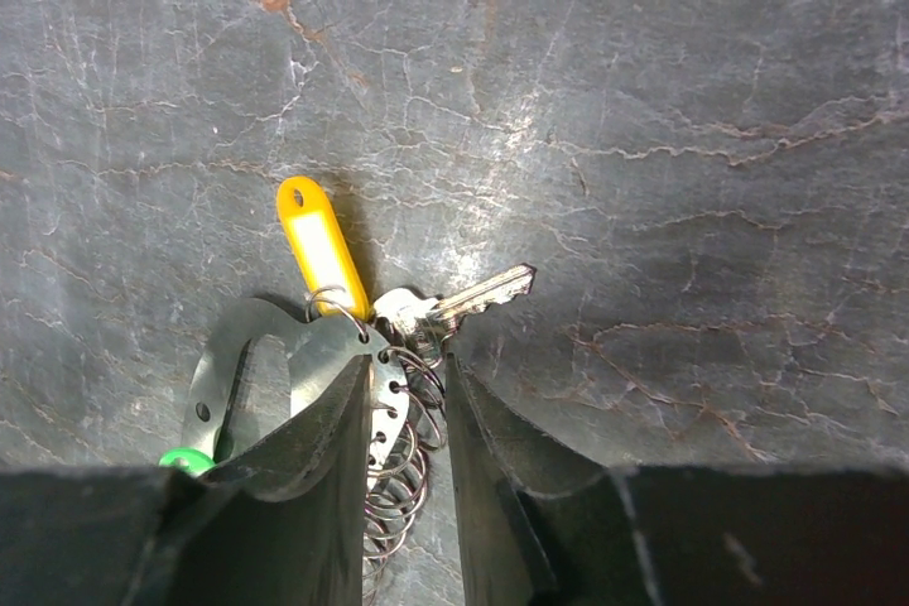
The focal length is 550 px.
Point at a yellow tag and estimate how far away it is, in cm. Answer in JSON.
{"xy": [304, 208], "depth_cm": 15.2}
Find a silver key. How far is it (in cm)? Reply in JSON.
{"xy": [423, 321], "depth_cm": 15.5}
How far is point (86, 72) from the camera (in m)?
0.200
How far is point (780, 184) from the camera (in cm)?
11.0
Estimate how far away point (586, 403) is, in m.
0.141
